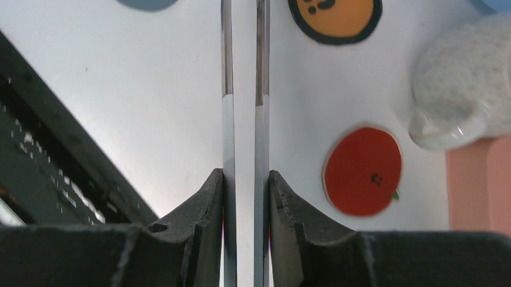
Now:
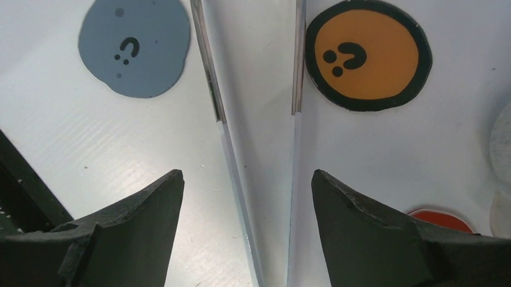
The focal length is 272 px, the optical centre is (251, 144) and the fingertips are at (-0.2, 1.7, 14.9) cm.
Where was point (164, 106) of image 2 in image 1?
[165, 21]
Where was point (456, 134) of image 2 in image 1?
[393, 69]
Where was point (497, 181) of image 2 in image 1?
[415, 102]
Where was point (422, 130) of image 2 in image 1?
[370, 64]
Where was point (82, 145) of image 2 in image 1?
[83, 48]
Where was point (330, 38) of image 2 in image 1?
out of view
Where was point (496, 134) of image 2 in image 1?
[419, 68]
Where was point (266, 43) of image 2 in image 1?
out of view
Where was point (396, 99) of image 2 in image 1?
[355, 38]
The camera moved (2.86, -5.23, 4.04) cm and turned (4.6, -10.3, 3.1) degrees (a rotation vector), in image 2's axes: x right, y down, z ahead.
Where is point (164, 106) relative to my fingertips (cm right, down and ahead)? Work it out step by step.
Same point in image 1: (165, 21)
Lens distortion: small
Corrected for the turn = (165, 21) rotated by (-4.6, 10.3, -3.1) degrees = (213, 54)
Shift in y = 54 - 106 = -52 px
Pixels from centre = 54 - 144 = -90 px
Depth = (focal length * move down - pixels from centre * move ahead) / shift = (272 * (-5.23) - (-90) * 4.04) / (-52) = (-1422.56 - (-363.6)) / (-52) = -1058.96 / (-52) = 20.4 cm
Right of the camera = (x - centre x) * depth / focal length = (164 - 251) * 20.4 / 272 = -6.5 cm
Down from the camera = (y - centre y) * depth / focal length = (106 - 144) * 20.4 / 272 = -2.8 cm
Offset = (right, down, depth) - fingertips = (-6.5, -2.8, 20.4) - (-0.2, 1.7, 14.9) = (-6.3, -4.5, 5.5) cm
Between the fingers? no
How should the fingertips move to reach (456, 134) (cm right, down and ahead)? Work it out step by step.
Same point in image 1: (393, 69)
Lens distortion: small
Corrected for the turn = (393, 69) rotated by (-4.6, 10.3, -3.1) degrees = (454, 75)
Shift in y = 75 - 134 = -59 px
Pixels from centre = 75 - 144 = -69 px
Depth = (focal length * move down - pixels from centre * move ahead) / shift = (272 * (-5.23) - (-69) * 4.04) / (-59) = (-1422.56 - (-278.76)) / (-59) = -1143.8 / (-59) = 19.4 cm
Right of the camera ~ 14.9 cm
Down from the camera ~ -0.8 cm
Offset = (right, down, depth) - fingertips = (14.9, -0.8, 19.4) - (-0.2, 1.7, 14.9) = (15.1, -2.5, 4.5) cm
Between the fingers? no
